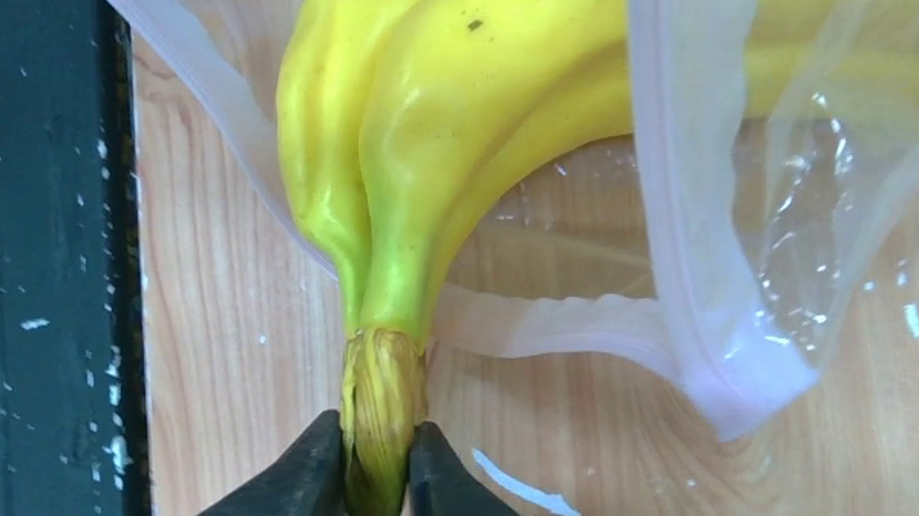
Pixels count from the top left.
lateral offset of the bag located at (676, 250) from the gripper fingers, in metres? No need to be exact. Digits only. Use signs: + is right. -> 0.04
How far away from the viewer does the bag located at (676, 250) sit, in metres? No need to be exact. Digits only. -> 0.09
